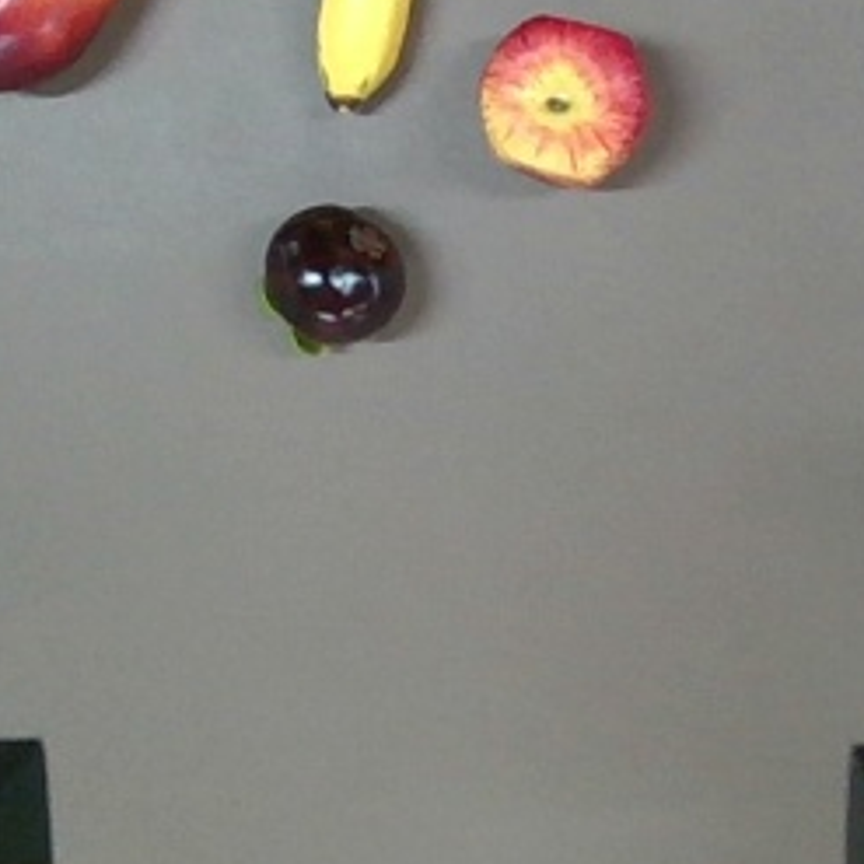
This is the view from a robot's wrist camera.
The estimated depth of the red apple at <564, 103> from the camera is 54 cm.
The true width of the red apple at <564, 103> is 7 cm.
